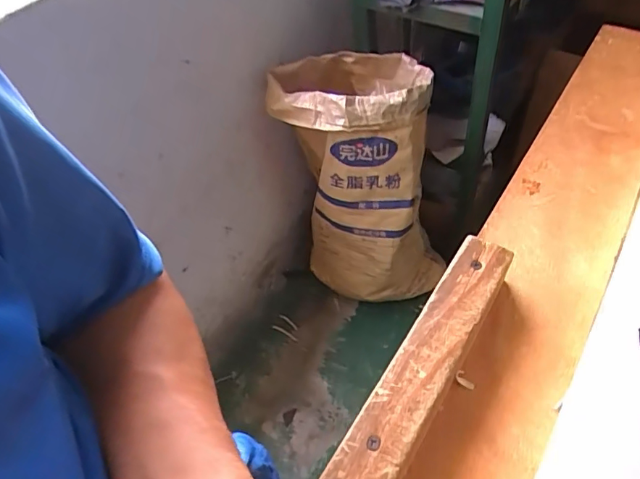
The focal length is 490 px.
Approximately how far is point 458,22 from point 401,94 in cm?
19.6

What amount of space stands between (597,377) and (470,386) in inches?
3.34

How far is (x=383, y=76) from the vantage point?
118.9 cm

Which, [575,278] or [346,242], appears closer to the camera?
[575,278]

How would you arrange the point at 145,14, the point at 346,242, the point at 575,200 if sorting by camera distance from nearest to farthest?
1. the point at 575,200
2. the point at 145,14
3. the point at 346,242

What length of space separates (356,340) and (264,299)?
32.8cm

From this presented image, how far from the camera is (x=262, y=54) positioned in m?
1.031

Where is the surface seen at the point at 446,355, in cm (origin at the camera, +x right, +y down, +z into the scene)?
(8.5, 7.7, 32.0)

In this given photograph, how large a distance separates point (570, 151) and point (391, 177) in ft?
2.157

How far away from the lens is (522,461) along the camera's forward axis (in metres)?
0.311

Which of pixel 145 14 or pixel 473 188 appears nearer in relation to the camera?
pixel 145 14

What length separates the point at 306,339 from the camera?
1.481m

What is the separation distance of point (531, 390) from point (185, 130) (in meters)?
0.851

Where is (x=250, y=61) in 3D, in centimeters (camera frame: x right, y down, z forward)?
(-14.1, -36.9, 101.9)

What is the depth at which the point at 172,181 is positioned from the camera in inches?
40.96

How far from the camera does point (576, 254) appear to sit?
402mm

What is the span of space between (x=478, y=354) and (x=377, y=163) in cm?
77.2

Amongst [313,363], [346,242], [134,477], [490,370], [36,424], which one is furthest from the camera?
[313,363]

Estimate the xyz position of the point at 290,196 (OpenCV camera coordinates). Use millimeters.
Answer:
(-86, -129, 1473)

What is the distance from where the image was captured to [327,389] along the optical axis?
1375mm

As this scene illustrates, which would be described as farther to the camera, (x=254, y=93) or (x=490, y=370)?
(x=254, y=93)

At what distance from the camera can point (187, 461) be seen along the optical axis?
240mm

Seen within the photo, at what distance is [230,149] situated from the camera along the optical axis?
1.128 m
